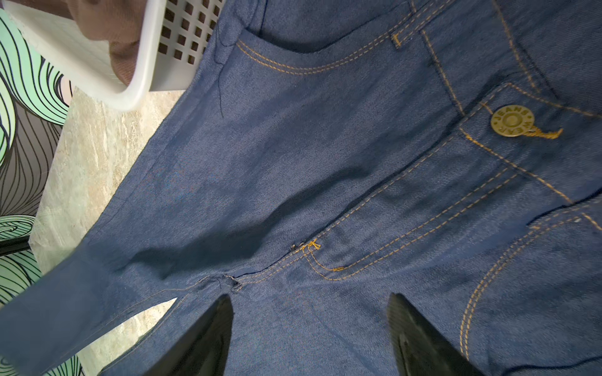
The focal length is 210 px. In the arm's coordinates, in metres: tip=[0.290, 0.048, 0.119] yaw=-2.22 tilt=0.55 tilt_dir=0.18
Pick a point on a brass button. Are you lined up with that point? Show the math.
Brass button: at (511, 120)
Where the gripper would land: (352, 238)
Offset right in the picture ≈ 0.101 m
Offset up in the picture ≈ 0.088 m
Picture right, in the arm's axes = (cos(yaw), sin(yaw)) = (cos(-2.22), sin(-2.22)) = (-0.605, -0.797)
Picture up, in the arm's axes = (-sin(yaw), cos(yaw)) = (0.797, -0.605)
Move = offset right × picture right + offset up × picture up = 0.101 × (-0.605, -0.797) + 0.088 × (0.797, -0.605) = (0.009, -0.134) m
Target = tip + move = (0.290, 0.048) + (0.009, -0.134) = (0.299, -0.086) m
Distance to move = √(0.009² + (-0.134)²) = 0.134 m
Lined up (within 0.02 m)? 0.134 ≥ 0.02, so no
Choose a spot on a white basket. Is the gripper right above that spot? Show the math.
White basket: at (143, 65)
Where the gripper would land: (352, 238)
Offset right in the picture ≈ -0.129 m
Offset up in the picture ≈ 0.122 m
Picture right, in the arm's axes = (cos(yaw), sin(yaw)) = (cos(-2.22), sin(-2.22)) = (-0.605, -0.797)
Picture up, in the arm's axes = (-sin(yaw), cos(yaw)) = (0.797, -0.605)
Move = offset right × picture right + offset up × picture up = -0.129 × (-0.605, -0.797) + 0.122 × (0.797, -0.605) = (0.175, 0.029) m
Target = tip + move = (0.290, 0.048) + (0.175, 0.029) = (0.465, 0.077) m
Distance to move = √(0.175² + 0.029²) = 0.177 m
Lined up (within 0.02 m)? 0.177 ≥ 0.02, so no
